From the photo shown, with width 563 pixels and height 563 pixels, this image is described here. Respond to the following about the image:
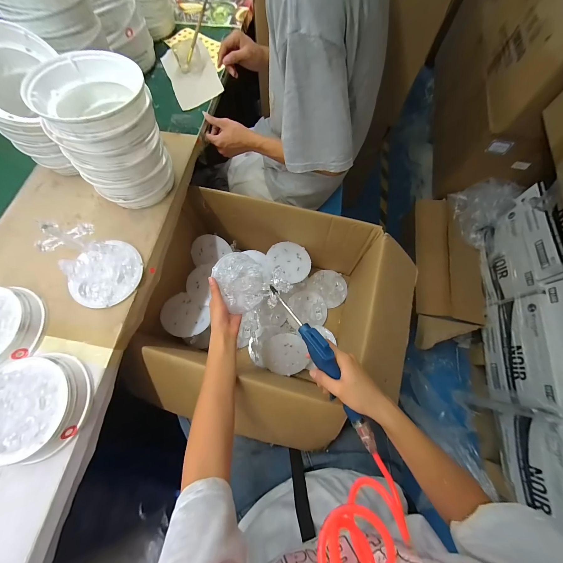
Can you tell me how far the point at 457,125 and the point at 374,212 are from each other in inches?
21.08

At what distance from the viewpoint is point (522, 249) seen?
3.069ft

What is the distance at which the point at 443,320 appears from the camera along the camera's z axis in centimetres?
100.4

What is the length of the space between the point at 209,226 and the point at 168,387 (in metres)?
0.467

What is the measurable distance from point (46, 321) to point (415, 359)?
4.074 ft

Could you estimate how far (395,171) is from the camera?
4.906 feet

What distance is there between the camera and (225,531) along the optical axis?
247 millimetres

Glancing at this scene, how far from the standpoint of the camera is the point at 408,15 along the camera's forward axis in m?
0.641

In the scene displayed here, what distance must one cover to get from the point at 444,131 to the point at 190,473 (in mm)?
1749

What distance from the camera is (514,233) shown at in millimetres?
975

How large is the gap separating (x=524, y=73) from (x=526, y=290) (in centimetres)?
75.1

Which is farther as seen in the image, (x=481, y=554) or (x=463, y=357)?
(x=463, y=357)

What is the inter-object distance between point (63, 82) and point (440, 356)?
58.40 inches

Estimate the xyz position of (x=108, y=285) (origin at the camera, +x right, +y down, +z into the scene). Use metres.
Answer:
(-0.311, 0.007, 0.437)

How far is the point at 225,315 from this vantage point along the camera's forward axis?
0.473 m

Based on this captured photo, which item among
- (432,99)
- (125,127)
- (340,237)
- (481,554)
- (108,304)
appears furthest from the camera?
(432,99)

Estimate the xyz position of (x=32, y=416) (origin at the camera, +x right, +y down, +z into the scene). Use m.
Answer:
(-0.357, 0.194, 0.349)

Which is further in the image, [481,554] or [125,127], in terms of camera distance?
[125,127]

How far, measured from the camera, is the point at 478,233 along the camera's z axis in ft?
3.677

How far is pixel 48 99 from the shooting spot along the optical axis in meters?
0.361

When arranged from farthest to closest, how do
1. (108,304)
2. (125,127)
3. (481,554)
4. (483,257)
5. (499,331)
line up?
(483,257)
(499,331)
(108,304)
(125,127)
(481,554)

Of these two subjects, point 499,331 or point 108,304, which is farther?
point 499,331

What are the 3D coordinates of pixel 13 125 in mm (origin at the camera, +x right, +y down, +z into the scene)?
(-467, -273, 423)
